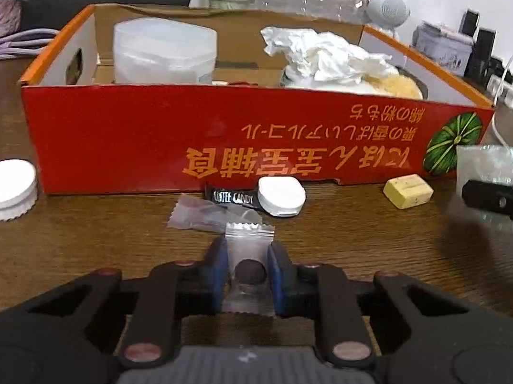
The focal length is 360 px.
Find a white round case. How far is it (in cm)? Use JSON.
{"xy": [280, 197], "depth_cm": 20.7}
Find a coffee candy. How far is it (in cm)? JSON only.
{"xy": [231, 197], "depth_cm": 20.8}
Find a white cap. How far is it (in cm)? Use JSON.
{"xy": [5, 189], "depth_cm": 16.8}
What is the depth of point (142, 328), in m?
0.066
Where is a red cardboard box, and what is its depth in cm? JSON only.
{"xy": [163, 136], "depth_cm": 18.7}
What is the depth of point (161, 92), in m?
0.171
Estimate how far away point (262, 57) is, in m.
0.411
